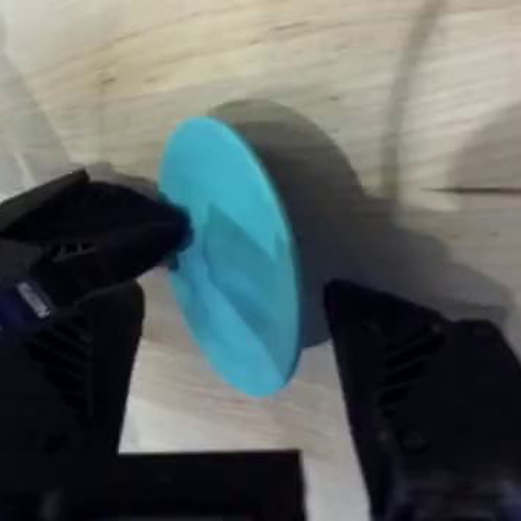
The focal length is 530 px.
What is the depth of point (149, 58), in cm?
23.6
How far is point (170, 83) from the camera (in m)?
0.234
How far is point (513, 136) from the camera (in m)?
0.159
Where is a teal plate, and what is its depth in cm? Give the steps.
Location: (233, 274)
Opposite edges: (215, 121), (249, 394)
Size in the image = sqrt((249 - 215)^2 + (394 - 121)^2) = 275 px
True size: about 10.9 cm
Depth = focal length * true size / size in the image = 530 * 10.9 / 275 = 21.0 cm
